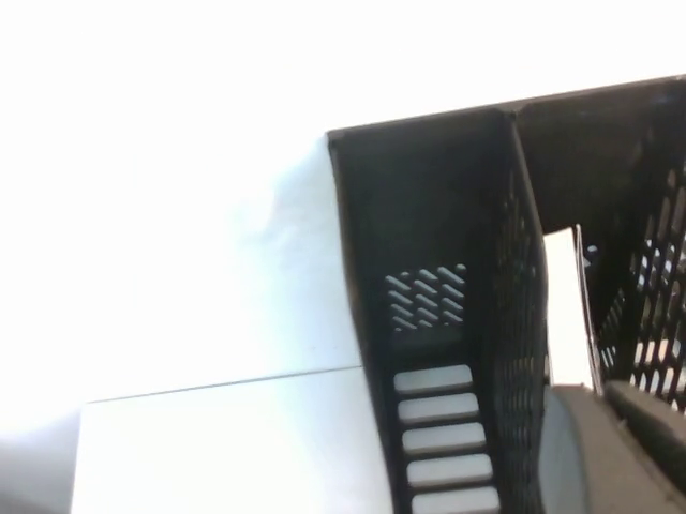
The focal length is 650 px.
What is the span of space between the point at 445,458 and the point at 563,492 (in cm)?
45.8

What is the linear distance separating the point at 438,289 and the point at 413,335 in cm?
7.3

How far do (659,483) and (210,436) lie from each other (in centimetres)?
51.8

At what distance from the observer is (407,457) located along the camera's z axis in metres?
0.54

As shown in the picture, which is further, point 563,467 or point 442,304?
point 442,304

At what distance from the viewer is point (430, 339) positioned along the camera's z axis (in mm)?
578

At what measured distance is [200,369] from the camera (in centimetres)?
56.4

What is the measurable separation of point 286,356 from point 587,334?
256 mm

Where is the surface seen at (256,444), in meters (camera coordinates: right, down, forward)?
(-0.070, 0.152, 0.551)

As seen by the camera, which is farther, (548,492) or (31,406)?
(31,406)

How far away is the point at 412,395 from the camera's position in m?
0.57

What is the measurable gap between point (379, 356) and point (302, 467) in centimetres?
11.4

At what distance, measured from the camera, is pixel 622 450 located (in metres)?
0.09

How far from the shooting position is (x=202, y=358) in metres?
0.55

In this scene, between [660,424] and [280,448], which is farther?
[280,448]

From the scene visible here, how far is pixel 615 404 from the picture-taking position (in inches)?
3.98

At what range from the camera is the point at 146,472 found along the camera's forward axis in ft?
1.79

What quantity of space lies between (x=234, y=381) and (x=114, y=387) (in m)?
0.10

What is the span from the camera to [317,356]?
576 mm

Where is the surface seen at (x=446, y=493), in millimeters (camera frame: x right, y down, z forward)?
(86, 182, 521)

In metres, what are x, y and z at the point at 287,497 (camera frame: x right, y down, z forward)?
(-0.041, 0.187, 0.525)
